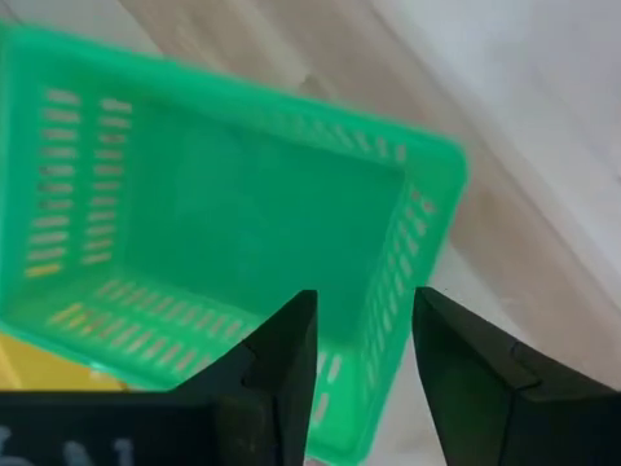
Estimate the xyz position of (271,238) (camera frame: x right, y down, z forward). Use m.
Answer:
(-0.017, 0.003, 0.189)

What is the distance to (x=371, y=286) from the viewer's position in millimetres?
181

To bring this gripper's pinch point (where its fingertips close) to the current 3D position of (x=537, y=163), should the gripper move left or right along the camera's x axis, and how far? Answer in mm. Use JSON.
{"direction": "right", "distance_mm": 73}

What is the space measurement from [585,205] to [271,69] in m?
0.137

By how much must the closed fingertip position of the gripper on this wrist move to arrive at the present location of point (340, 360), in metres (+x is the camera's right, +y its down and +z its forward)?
(-0.001, 0.036, 0.073)

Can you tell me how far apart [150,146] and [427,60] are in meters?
0.123

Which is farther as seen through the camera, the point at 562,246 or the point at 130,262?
the point at 130,262

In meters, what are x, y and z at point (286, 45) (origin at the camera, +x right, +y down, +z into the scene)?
(-0.010, -0.077, 0.174)

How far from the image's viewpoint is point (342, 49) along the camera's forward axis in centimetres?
16.9

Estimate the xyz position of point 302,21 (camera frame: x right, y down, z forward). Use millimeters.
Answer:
(-3, -86, 170)

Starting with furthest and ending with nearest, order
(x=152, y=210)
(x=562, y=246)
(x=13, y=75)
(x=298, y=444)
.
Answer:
1. (x=152, y=210)
2. (x=562, y=246)
3. (x=13, y=75)
4. (x=298, y=444)

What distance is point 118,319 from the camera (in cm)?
17.5

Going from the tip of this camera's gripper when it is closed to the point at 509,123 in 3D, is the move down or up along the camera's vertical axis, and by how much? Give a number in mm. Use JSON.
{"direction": "up", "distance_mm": 61}

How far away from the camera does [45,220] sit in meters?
0.163

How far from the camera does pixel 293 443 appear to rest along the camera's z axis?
0.230 feet

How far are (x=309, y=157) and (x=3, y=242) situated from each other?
11.7 cm

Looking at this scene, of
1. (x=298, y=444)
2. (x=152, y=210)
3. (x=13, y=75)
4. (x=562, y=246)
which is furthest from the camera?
(x=152, y=210)

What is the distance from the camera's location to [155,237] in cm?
19.9

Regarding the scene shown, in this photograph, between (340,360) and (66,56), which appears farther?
(340,360)

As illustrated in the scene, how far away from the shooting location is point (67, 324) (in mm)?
165

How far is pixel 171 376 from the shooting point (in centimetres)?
15.4

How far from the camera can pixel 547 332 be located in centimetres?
17.0

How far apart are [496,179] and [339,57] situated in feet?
0.261

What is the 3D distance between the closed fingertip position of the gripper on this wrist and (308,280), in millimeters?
82

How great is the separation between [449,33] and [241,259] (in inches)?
5.01

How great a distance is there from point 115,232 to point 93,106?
0.192 feet
